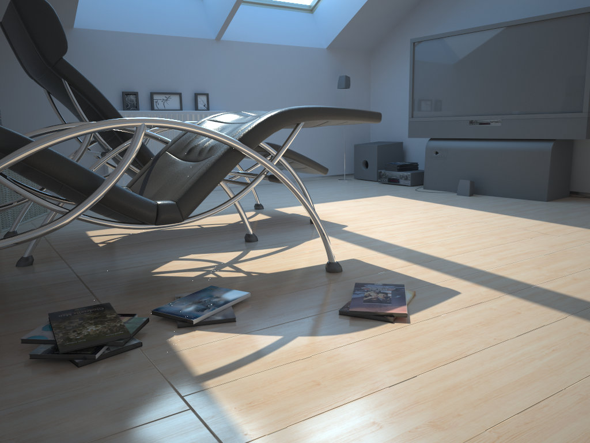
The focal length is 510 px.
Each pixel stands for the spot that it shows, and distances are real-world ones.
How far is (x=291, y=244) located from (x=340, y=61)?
3.83m

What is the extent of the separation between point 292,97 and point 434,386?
4.82 metres

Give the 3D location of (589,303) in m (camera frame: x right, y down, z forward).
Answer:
(1.04, 0.29, 1.80)

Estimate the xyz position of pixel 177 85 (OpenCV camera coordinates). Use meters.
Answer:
(-1.14, -1.32, 4.98)

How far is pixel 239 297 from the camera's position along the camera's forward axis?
1.84 metres

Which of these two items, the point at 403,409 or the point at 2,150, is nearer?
the point at 403,409

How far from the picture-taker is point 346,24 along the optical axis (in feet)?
18.1

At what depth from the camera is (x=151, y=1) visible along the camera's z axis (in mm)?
4931

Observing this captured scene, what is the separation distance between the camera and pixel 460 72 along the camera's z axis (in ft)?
15.1

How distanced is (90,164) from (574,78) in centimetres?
409

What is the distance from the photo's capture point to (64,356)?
1403mm

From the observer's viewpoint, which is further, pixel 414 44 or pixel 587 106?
pixel 414 44

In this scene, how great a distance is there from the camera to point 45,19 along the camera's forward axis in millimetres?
2376

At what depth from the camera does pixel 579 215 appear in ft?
11.4

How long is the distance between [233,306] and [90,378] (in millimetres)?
612

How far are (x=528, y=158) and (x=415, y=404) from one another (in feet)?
11.6

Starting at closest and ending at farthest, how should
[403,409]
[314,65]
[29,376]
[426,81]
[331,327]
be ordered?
[403,409] → [29,376] → [331,327] → [426,81] → [314,65]

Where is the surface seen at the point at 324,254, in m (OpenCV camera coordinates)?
(0.15, 0.16, 2.56)

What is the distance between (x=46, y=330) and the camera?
1529 millimetres

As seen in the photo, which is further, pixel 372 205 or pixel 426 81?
pixel 426 81

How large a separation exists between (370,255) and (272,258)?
0.48m

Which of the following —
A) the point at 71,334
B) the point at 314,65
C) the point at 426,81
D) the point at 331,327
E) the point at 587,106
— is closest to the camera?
the point at 71,334

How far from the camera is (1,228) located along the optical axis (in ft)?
10.6
